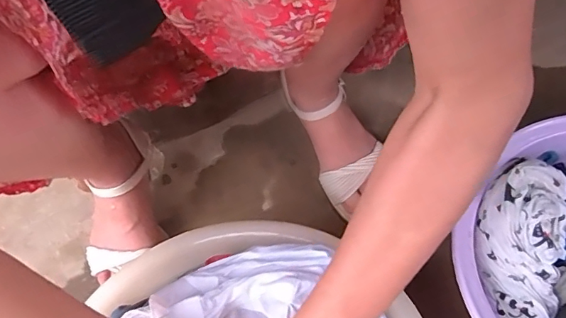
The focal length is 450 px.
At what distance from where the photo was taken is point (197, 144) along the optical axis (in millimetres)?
635

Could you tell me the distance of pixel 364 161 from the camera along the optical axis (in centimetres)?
53.6

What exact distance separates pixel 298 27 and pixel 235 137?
0.394 metres

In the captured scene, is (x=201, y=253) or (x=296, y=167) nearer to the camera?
(x=201, y=253)

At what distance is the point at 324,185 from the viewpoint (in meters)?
0.551

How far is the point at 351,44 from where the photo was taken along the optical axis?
0.347 metres

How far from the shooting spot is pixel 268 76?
61.2cm

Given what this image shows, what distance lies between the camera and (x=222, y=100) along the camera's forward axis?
62.0cm

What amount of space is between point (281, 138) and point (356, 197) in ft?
0.454

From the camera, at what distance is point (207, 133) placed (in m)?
0.638

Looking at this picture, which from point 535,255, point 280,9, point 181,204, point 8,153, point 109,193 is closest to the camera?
point 280,9

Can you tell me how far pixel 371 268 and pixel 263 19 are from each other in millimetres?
157

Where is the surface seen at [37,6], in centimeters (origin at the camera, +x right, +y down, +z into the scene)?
(-11.0, -6.8, 23.2)

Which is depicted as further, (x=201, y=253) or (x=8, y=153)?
(x=201, y=253)

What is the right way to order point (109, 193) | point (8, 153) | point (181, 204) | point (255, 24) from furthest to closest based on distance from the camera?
point (181, 204), point (109, 193), point (8, 153), point (255, 24)

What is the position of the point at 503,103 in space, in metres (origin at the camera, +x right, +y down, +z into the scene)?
(0.119, -0.030, 0.233)

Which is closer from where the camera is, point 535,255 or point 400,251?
point 400,251

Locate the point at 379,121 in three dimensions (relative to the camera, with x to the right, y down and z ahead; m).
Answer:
(0.142, -0.053, 0.650)

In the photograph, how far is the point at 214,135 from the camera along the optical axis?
25.04 inches

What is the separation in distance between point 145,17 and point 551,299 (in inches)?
17.04

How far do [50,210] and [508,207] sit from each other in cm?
55.1

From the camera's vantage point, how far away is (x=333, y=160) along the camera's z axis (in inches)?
21.14

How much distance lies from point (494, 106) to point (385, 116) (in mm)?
418
